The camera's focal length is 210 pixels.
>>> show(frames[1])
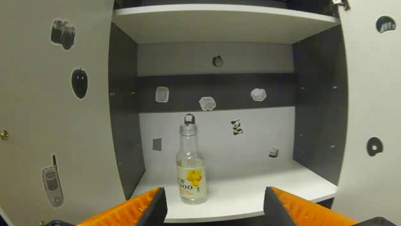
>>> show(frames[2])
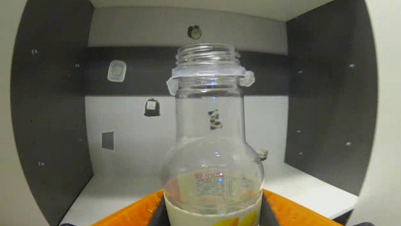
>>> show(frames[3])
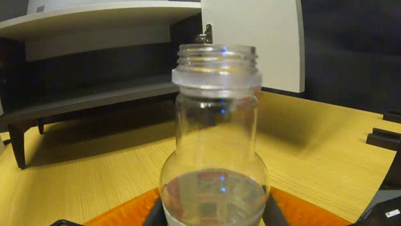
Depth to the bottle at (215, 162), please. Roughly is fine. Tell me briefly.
0.10 meters from the camera.
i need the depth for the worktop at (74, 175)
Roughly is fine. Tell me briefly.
0.30 meters from the camera.
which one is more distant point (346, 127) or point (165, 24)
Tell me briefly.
Point (165, 24).
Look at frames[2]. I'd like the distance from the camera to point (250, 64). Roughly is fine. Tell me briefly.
Somewhere near 0.46 meters.
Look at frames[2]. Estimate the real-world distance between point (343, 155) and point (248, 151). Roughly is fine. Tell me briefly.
0.32 meters or so.
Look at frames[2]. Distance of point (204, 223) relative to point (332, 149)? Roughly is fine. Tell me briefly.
Close to 0.35 meters.
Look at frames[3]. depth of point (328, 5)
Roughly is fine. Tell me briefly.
That's 0.75 meters.
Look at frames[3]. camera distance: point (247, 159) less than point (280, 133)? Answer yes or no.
yes
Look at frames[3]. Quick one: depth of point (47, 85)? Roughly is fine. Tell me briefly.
That's 0.48 meters.
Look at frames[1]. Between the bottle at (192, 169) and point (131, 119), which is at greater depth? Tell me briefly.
The more distant is point (131, 119).
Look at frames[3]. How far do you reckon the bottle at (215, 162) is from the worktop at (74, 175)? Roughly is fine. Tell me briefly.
Roughly 0.32 meters.
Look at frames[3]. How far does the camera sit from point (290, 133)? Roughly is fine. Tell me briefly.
Approximately 0.40 meters.
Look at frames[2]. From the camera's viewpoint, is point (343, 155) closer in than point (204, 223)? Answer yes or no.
no
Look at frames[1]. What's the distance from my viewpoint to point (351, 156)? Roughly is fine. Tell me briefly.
Depth: 0.32 meters.
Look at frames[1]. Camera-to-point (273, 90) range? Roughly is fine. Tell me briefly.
Roughly 0.59 meters.
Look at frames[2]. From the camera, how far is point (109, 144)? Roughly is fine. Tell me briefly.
It's roughly 0.41 meters from the lens.
